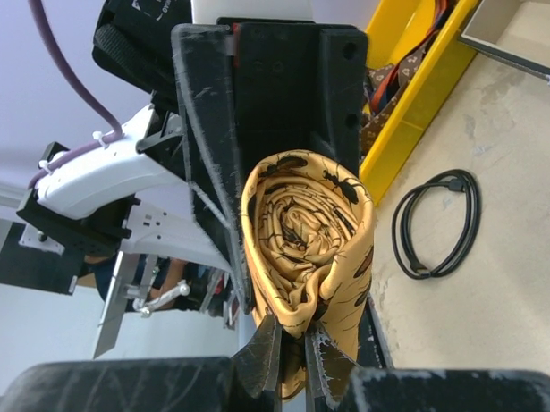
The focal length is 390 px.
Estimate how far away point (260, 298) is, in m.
0.13
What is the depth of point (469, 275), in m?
0.41
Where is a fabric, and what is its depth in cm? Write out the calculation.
Position in the image: (307, 203)
Endpoints: (253, 278), (370, 266)
Span in the image = √((370 − 253)² + (278 − 266)²) = 118 px
Actual span ≈ 4.1 cm
Depth = focal length × actual span ÷ span in the image = 390 × 4.1 ÷ 118 = 13.6 cm
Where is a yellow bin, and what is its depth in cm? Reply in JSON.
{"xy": [401, 20], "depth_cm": 65.3}
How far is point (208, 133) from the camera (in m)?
0.17
